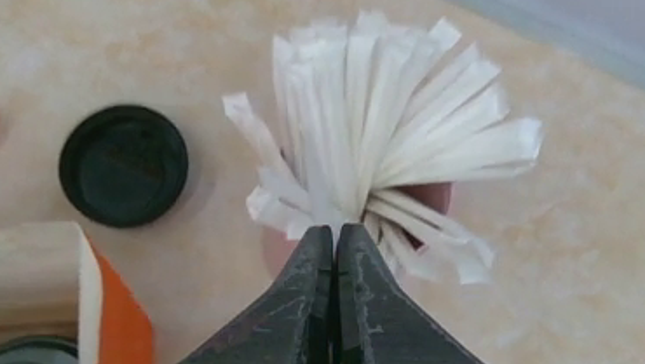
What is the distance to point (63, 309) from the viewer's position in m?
0.409

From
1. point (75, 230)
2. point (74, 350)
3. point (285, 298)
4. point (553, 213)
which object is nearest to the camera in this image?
point (285, 298)

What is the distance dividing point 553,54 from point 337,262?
23.01 inches

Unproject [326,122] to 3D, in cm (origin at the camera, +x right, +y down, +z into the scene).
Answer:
(0.3, -3.2, 40.5)

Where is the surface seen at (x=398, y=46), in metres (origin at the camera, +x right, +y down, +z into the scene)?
(0.039, -0.069, 0.378)

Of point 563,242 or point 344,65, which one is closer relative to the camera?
point 344,65

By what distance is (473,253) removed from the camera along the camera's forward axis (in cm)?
36.6

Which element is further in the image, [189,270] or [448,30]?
[189,270]

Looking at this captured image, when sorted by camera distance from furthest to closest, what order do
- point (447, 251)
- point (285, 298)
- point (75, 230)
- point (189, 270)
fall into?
point (189, 270) > point (447, 251) > point (75, 230) > point (285, 298)

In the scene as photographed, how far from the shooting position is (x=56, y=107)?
59.5cm

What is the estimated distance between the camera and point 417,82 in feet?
1.333

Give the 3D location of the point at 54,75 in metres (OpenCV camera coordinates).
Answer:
(-0.211, -0.085, 0.603)

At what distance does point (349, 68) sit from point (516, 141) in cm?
9.6

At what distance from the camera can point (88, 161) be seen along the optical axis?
56.8cm

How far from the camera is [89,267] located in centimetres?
30.7

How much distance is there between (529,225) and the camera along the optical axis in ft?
1.982

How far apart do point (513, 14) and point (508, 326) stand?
27.7cm

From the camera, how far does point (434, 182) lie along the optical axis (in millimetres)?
432

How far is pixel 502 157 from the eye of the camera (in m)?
0.395

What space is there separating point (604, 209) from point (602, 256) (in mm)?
40

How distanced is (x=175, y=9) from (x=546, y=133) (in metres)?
0.330

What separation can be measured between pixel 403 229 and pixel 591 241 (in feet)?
0.819

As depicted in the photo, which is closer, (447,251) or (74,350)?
(447,251)
